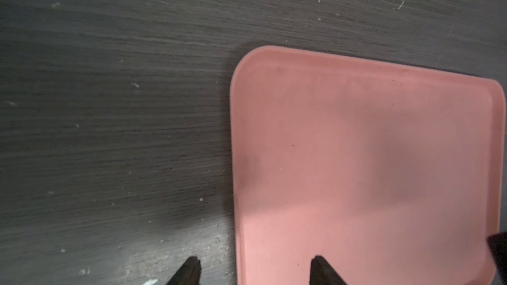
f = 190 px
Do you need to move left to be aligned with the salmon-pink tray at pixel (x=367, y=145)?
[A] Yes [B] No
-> [B] No
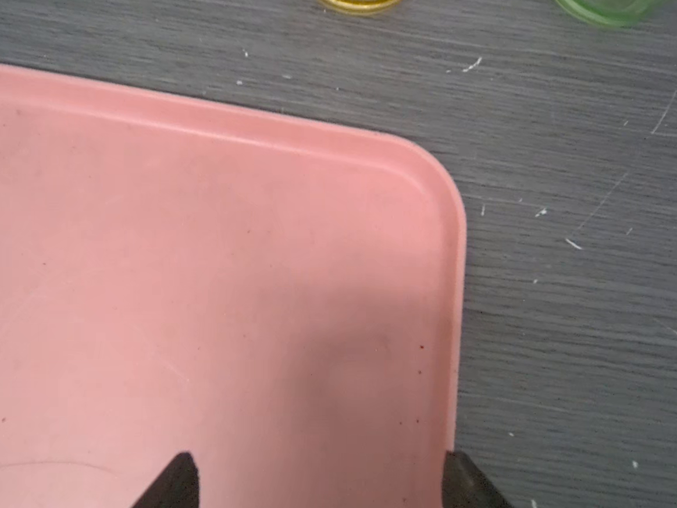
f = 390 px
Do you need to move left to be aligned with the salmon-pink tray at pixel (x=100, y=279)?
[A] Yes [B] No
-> [A] Yes
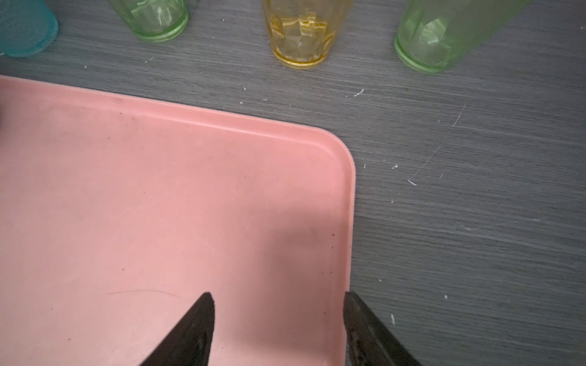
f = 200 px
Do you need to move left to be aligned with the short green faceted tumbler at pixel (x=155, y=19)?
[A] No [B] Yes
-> [B] Yes
